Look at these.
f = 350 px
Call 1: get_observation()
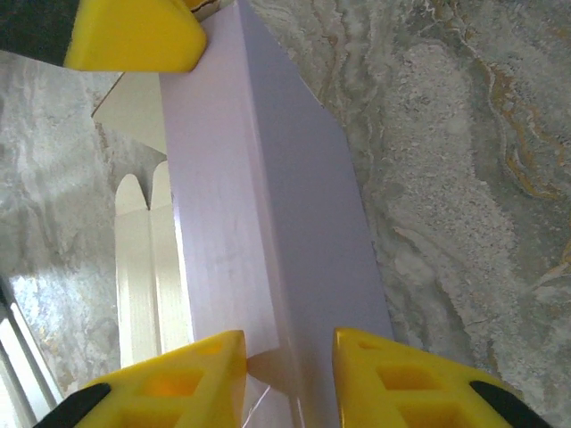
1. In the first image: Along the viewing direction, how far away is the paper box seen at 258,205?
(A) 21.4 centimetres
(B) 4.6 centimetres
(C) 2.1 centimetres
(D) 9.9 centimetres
(D) 9.9 centimetres
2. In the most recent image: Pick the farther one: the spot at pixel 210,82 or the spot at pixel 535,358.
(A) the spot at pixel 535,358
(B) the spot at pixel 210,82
(A) the spot at pixel 535,358
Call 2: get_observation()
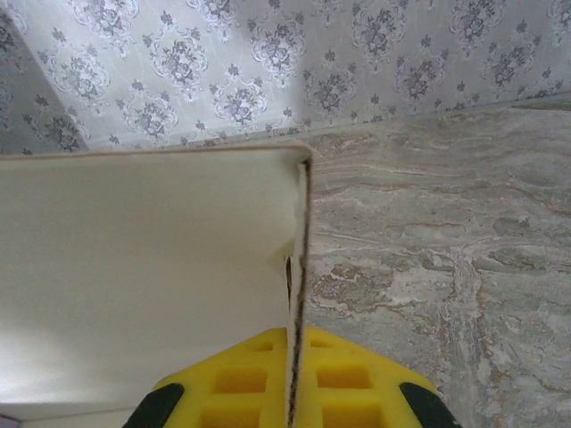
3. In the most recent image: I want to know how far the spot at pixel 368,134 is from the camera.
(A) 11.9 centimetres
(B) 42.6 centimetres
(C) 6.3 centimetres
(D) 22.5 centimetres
(B) 42.6 centimetres
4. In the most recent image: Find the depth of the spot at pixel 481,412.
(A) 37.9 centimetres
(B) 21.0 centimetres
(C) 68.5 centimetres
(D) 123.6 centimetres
(B) 21.0 centimetres
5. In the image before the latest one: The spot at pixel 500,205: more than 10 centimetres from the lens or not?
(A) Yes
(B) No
(A) Yes
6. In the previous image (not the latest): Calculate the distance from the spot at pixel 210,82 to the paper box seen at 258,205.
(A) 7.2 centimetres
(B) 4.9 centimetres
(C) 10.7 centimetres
(B) 4.9 centimetres
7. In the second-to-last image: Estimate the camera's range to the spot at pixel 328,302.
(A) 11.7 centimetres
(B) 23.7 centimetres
(A) 11.7 centimetres
